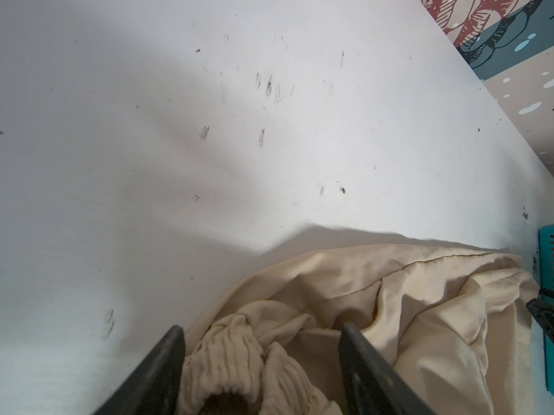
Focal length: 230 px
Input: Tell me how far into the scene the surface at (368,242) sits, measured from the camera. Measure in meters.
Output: About 0.217 meters.
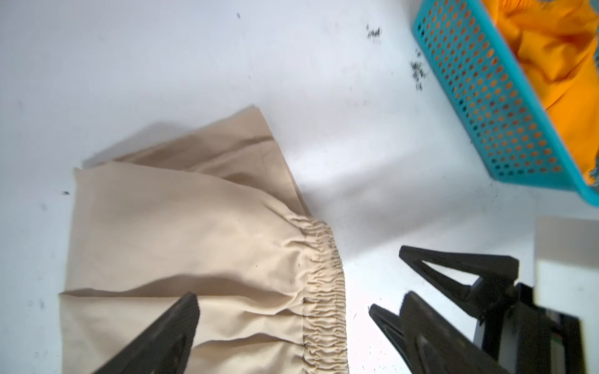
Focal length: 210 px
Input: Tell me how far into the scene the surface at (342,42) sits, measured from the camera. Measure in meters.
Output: About 0.324 meters.
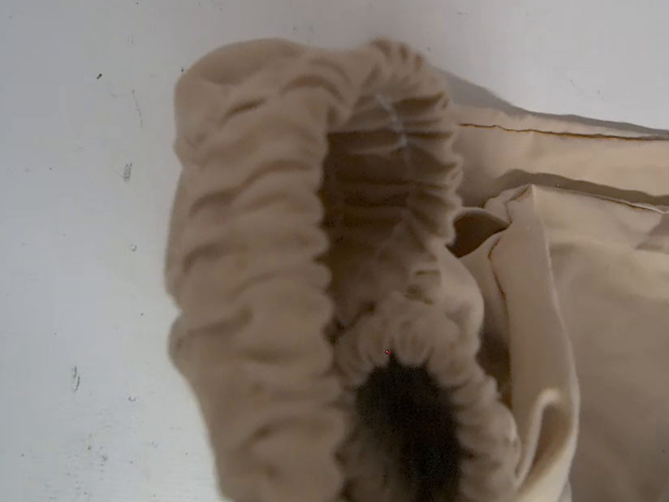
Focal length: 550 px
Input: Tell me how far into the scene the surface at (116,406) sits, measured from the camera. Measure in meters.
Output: About 0.318 meters.
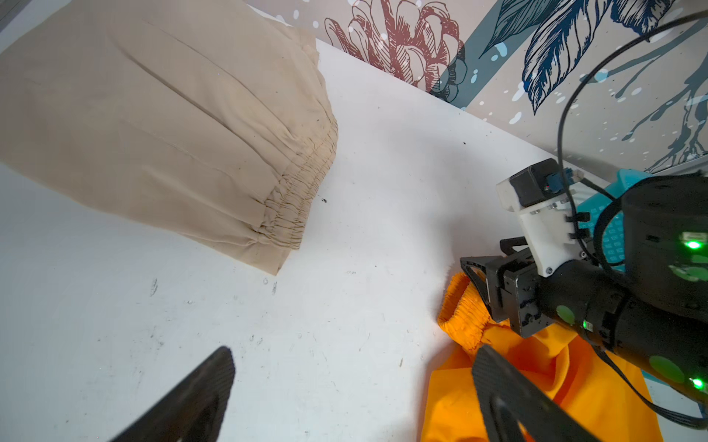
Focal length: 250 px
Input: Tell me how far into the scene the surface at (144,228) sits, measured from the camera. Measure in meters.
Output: About 0.223 meters.
